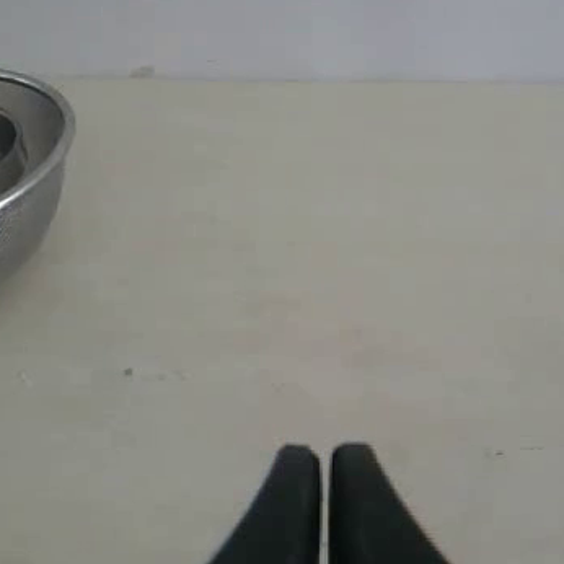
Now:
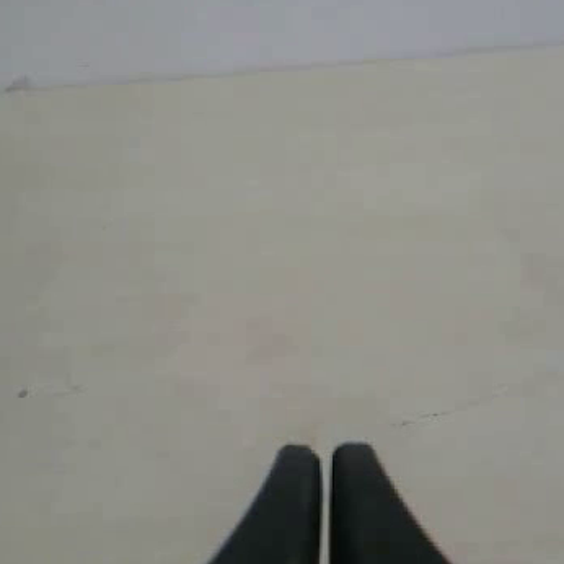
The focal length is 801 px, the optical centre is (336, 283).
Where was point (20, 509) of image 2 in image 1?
[115, 485]
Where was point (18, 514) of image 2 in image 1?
[113, 489]
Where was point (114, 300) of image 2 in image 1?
[219, 293]
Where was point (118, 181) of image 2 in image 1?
[231, 177]
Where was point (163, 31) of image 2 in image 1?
[289, 35]
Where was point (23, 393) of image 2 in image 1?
[126, 373]
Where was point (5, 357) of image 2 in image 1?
[112, 336]
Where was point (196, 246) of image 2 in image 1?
[301, 250]
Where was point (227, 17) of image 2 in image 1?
[353, 26]
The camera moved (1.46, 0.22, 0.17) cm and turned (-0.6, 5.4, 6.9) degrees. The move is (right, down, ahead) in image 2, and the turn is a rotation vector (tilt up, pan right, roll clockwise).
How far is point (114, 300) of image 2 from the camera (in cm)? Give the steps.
Match in image 1: (219, 293)
Lens distortion: small
With the camera's turn undone = (219, 293) rotated by (0.6, -5.4, -6.9) degrees = (142, 304)
Parallax in x = 142 - 114 = 28 px
Pixels from centre = 142 - 336 = -194 px
Depth = (focal length × move right - pixels from centre × move ahead) / parallax = (801 × 1.46 - (-194) × 0.17) / 28 = (1169.46 - (-32.98)) / 28 = 1202.44 / 28 = 42.9 cm
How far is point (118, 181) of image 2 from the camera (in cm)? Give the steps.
Match in image 1: (231, 177)
Lens distortion: small
With the camera's turn undone = (231, 177) rotated by (0.6, -5.4, -6.9) degrees = (140, 185)
Parallax in x = 140 - 118 = 22 px
Pixels from centre = 140 - 336 = -196 px
Depth = (focal length × move right - pixels from centre × move ahead) / parallax = (801 × 1.46 - (-196) × 0.17) / 22 = (1169.46 - (-33.32)) / 22 = 1202.78 / 22 = 54.7 cm
